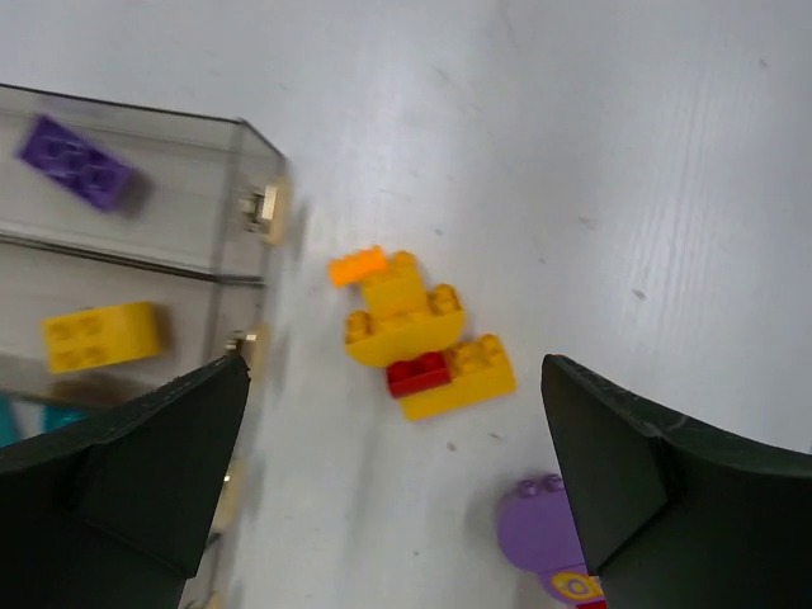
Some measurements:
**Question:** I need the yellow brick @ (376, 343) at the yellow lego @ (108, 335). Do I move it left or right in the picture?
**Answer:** left

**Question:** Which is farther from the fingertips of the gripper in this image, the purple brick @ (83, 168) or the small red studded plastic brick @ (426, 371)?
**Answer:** the purple brick

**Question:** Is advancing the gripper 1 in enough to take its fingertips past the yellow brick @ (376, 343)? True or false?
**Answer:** false

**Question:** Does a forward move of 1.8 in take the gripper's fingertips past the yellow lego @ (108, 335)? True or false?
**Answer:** false

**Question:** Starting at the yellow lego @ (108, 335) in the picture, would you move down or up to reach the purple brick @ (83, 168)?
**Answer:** up

